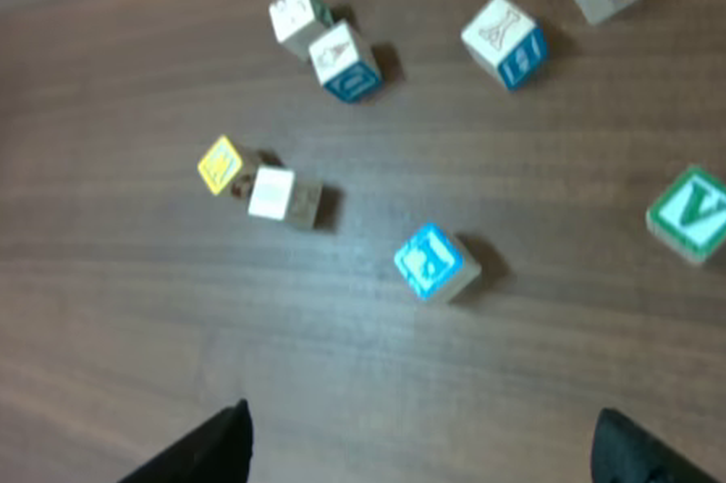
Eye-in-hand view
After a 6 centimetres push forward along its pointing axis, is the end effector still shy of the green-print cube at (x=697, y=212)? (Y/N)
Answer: Y.
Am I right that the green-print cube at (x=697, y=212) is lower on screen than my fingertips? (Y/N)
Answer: N.
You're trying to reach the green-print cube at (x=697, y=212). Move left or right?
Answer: Right.
